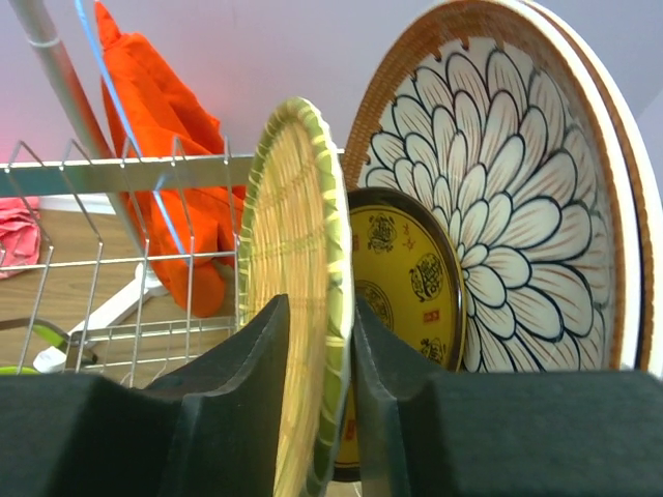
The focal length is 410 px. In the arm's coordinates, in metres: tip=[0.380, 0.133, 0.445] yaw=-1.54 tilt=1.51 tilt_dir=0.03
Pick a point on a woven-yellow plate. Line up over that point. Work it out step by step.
Woven-yellow plate: pixel (295, 238)
Where the gripper would land: (317, 304)
Error right in the picture: about -0.011 m
Error up in the picture: about 0.044 m
Picture right, in the arm's axes = (cos(yaw), sin(yaw)) = (cos(-1.54), sin(-1.54)) = (0.031, -1.000)
Picture up, in the arm's axes = (-sin(yaw), cos(yaw)) = (1.000, 0.031)
Move = error right * picture right + error up * picture up = -0.011 * (0.031, -1.000) + 0.044 * (1.000, 0.031) = (0.044, 0.012) m
Target = tip + move = (0.380, 0.133) + (0.044, 0.012) = (0.424, 0.145) m
Length of the move = sqrt(0.044^2 + 0.012^2) = 0.046 m
Lined up before moving (within 0.02 m)? 0.046 >= 0.02, so no
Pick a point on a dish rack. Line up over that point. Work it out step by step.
Dish rack: pixel (97, 173)
Where the gripper would land: (317, 304)
Error right in the picture: about -0.142 m
Error up in the picture: about 0.123 m
Picture right, in the arm's axes = (cos(yaw), sin(yaw)) = (cos(-1.54), sin(-1.54)) = (0.031, -1.000)
Picture up, in the arm's axes = (-sin(yaw), cos(yaw)) = (1.000, 0.031)
Move = error right * picture right + error up * picture up = -0.142 * (0.031, -1.000) + 0.123 * (1.000, 0.031) = (0.119, 0.146) m
Target = tip + move = (0.380, 0.133) + (0.119, 0.146) = (0.499, 0.279) m
Length of the move = sqrt(0.119^2 + 0.146^2) = 0.188 m
Lined up before moving (within 0.02 m)? 0.188 >= 0.02, so no
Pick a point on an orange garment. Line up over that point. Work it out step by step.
Orange garment: pixel (162, 109)
Where the gripper would land: (317, 304)
Error right in the picture: about -0.149 m
Error up in the picture: about 0.265 m
Picture right, in the arm's axes = (cos(yaw), sin(yaw)) = (cos(-1.54), sin(-1.54)) = (0.031, -1.000)
Picture up, in the arm's axes = (-sin(yaw), cos(yaw)) = (1.000, 0.031)
Move = error right * picture right + error up * picture up = -0.149 * (0.031, -1.000) + 0.265 * (1.000, 0.031) = (0.260, 0.157) m
Target = tip + move = (0.380, 0.133) + (0.260, 0.157) = (0.640, 0.290) m
Length of the move = sqrt(0.260^2 + 0.157^2) = 0.304 m
Lined up before moving (within 0.02 m)? 0.304 >= 0.02, so no
